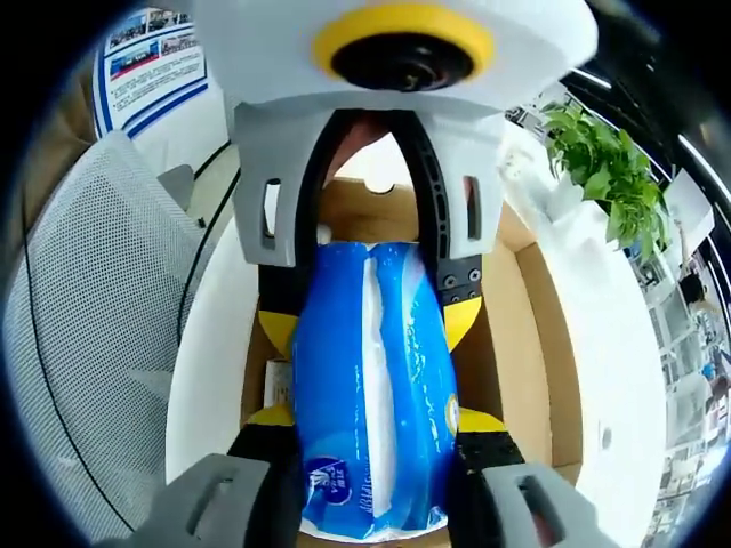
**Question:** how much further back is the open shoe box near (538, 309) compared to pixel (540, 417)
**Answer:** 2.5 inches

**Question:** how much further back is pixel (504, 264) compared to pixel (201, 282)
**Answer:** 1.7 inches

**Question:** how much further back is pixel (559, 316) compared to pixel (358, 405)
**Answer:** 6.1 inches

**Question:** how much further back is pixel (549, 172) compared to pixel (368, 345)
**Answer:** 23.4 inches

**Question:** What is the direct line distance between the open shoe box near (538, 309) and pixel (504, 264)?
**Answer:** 2.9 inches

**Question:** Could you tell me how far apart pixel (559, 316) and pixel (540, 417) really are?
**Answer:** 4.7 inches

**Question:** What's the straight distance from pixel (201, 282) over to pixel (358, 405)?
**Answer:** 9.7 inches

